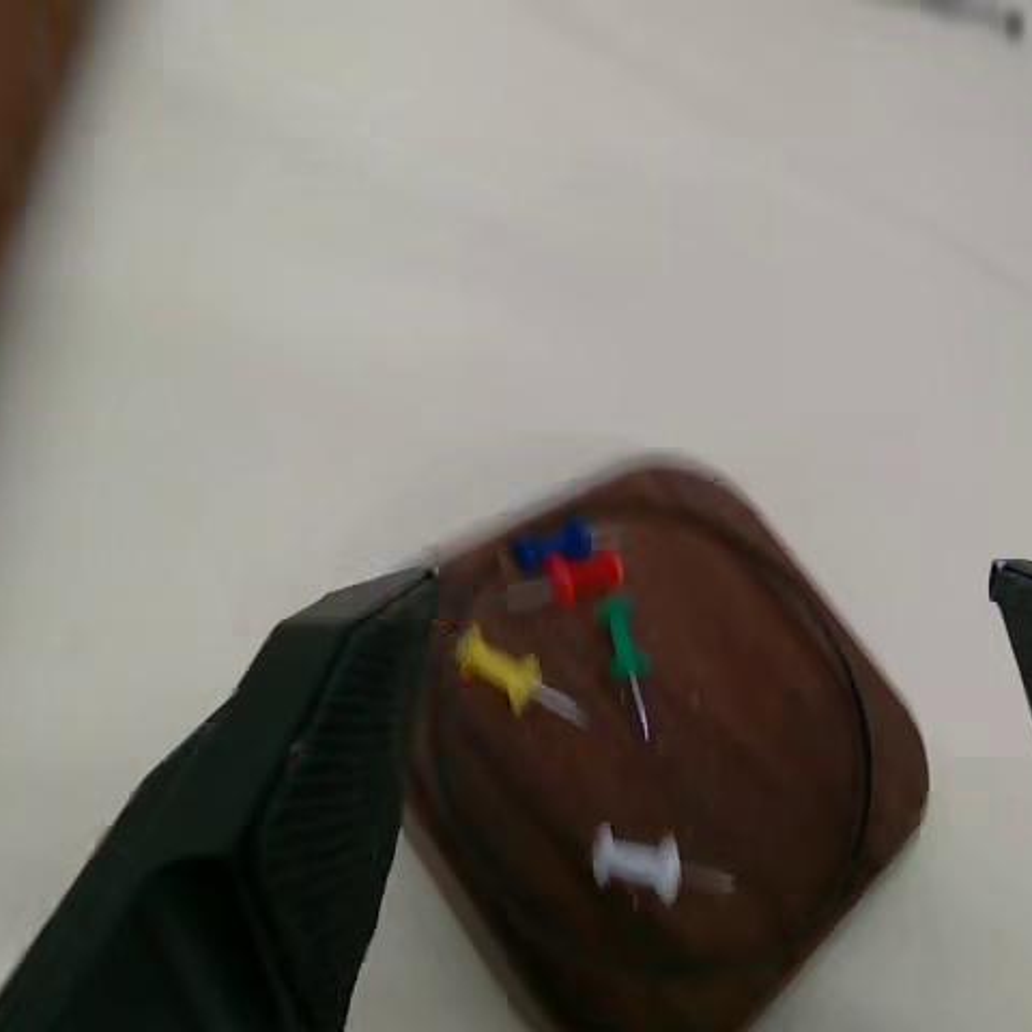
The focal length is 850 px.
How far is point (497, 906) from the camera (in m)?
0.138
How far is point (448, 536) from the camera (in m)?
0.175
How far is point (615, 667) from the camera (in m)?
0.164
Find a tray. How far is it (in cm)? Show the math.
Location: (818, 753)
Edges: (478, 539), (798, 971)
Apparent span = sqrt((798 - 478)^2 + (971 - 539)^2) = 538 px
Physical span ≈ 10.0 cm
Depth = focal length * physical span / apparent span = 850 * 10.0 / 538 = 15.8 cm
